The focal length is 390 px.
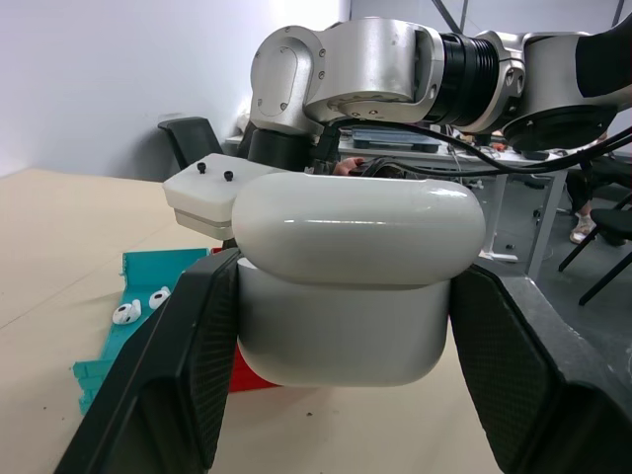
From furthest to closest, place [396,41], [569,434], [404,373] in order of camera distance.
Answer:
[396,41]
[404,373]
[569,434]

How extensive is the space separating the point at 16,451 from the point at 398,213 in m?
0.239

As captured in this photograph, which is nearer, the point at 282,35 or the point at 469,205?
the point at 469,205

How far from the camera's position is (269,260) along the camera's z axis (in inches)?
3.00

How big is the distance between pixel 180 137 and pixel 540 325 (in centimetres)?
97.2

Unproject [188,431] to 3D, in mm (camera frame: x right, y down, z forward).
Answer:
(-20, 32, 63)

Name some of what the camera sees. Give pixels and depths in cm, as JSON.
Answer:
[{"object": "white case", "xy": [355, 286], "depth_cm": 8.1}]

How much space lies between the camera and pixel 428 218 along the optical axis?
7.4 centimetres

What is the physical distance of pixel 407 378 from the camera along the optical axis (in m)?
0.088

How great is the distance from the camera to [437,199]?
0.076 meters

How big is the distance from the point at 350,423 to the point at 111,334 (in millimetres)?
188

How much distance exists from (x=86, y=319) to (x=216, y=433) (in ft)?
0.944

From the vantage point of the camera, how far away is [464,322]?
0.083 meters

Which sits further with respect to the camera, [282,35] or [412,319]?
[282,35]

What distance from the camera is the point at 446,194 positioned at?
3.02 inches

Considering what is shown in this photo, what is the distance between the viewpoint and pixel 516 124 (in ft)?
0.884

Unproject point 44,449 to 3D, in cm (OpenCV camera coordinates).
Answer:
(-13.8, 11.0, 19.9)

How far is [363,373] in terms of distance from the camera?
85 millimetres
